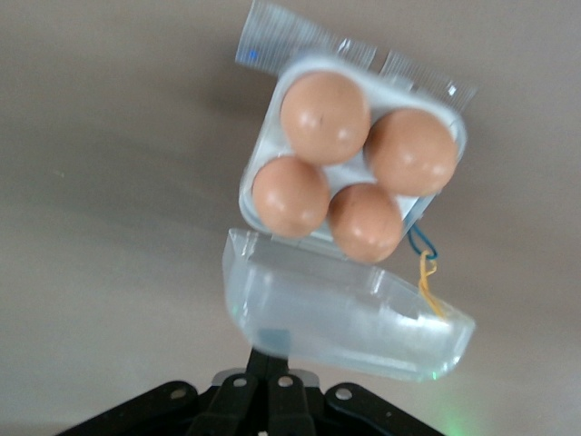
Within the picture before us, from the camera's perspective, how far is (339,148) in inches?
6.30

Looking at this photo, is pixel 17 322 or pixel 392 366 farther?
pixel 17 322

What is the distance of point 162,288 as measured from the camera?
28.8 centimetres

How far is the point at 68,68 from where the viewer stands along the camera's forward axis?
183 millimetres

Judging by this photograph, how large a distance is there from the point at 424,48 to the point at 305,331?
0.155 m

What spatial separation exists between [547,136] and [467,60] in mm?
80

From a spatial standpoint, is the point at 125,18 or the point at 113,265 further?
the point at 113,265

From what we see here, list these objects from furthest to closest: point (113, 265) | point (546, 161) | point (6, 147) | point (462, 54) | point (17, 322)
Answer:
point (17, 322)
point (113, 265)
point (546, 161)
point (6, 147)
point (462, 54)

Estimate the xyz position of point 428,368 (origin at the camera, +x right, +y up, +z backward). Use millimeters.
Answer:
(67, -73, -175)

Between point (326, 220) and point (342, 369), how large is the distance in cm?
22.9

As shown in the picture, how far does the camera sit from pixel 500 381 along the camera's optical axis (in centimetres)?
41.1

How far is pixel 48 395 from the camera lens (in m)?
0.383

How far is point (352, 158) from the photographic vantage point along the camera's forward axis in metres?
0.183

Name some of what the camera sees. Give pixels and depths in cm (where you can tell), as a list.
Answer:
- white four-cell tray [350, 173]: 19.0 cm
- blue band [428, 243]
- egg [325, 116]: 15.4 cm

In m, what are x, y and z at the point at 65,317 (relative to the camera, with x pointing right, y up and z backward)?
(-0.199, -0.083, -0.304)

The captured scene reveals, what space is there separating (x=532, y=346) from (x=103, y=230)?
426 millimetres

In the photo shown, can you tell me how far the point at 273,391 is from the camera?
112 millimetres

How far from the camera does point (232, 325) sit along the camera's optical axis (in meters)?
0.322
